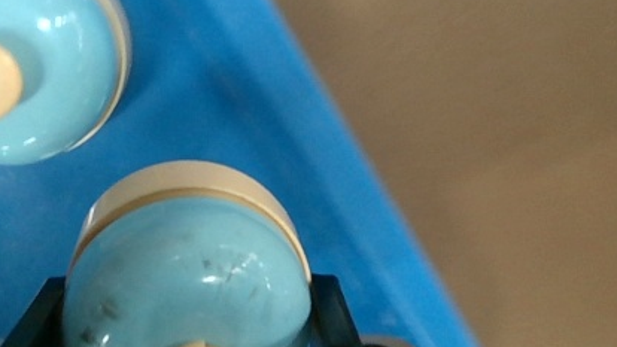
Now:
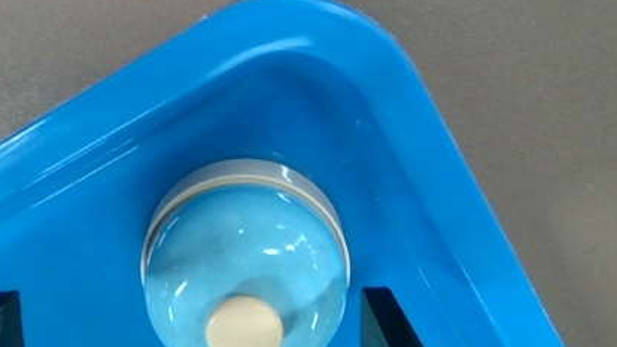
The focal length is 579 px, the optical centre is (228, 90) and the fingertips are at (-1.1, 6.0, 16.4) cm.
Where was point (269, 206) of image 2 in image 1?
out of view
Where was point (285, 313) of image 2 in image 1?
[30, 76]
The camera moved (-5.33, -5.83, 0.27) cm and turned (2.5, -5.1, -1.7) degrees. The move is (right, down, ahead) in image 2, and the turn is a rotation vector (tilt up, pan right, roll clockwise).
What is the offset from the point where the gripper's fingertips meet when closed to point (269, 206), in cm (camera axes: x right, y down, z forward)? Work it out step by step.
Same point in image 1: out of view, so can't triangulate
Depth by eye ≈ 15.7 cm
Right of the camera = (x - centre x) × depth / focal length = (269 - 228) × 15.7 / 579 = 1.1 cm
Down from the camera = (y - centre y) × depth / focal length = (206 - 90) × 15.7 / 579 = 3.1 cm
From the fingertips = (right, down, depth) - fingertips = (1.1, 3.1, 15.7) - (-1.1, 6.0, 16.4) = (2.2, -2.9, -0.7) cm
Between the fingers? no
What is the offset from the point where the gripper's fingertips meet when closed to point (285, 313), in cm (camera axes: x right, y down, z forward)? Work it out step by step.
Same point in image 1: (30, 76)
Lens distortion: small
With the camera's turn undone = (30, 76) rotated by (-2.5, 5.1, 1.7) degrees = (86, 96)
Disparity in y = 96 - 313 = -217 px
Pixels from centre = 96 - 90 = 6 px
Depth = (focal length × move down - pixels from centre × move ahead) / disparity = (579 × (-5.83) - 6 × 0.27) / (-217) = (-3375.57 - 1.62) / (-217) = -3377.19 / (-217) = 15.6 cm
Right of the camera = (x - centre x) × depth / focal length = (285 - 228) × 15.6 / 579 = 1.5 cm
Down from the camera = (y - centre y) × depth / focal length = (313 - 90) × 15.6 / 579 = 6.0 cm
From the fingertips = (right, down, depth) - fingertips = (1.5, 6.0, 15.6) - (-1.1, 6.0, 16.4) = (2.6, 0.0, -0.8) cm
Between the fingers? maybe
